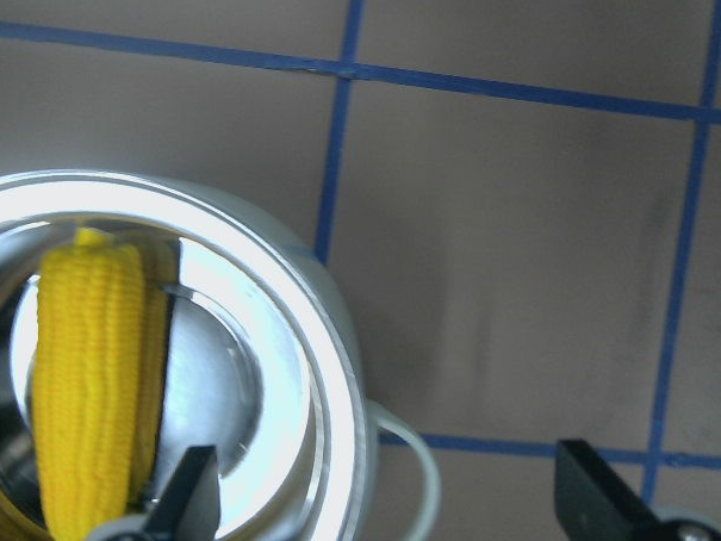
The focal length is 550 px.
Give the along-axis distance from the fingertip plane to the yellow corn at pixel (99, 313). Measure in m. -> 0.109 m
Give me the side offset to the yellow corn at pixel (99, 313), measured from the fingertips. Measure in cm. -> left: 13.1 cm
